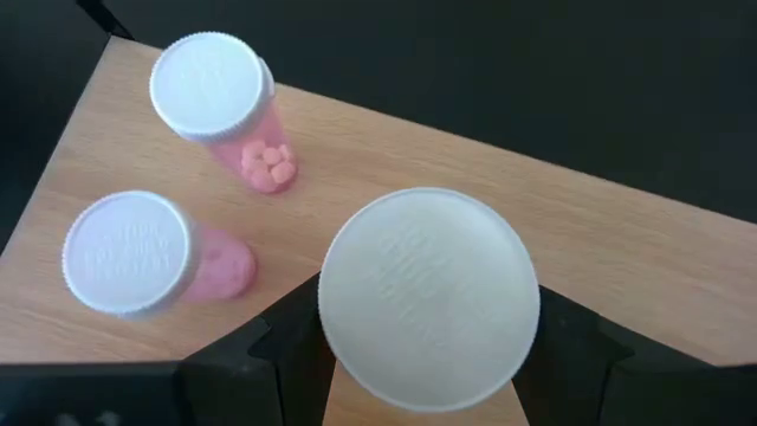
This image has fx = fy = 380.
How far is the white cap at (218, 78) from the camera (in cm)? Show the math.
Actual size ≈ 2.7 cm
Edges: (170, 127), (250, 47)
Size in pixels = √((250 − 170)² + (127 − 47)²) = 113 px
Distance from the camera = focal length × actual size / size in pixels = 380 × 2.7 / 113 = 9.1 cm
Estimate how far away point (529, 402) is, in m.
0.084
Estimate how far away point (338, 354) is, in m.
0.079
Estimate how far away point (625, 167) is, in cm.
19.5
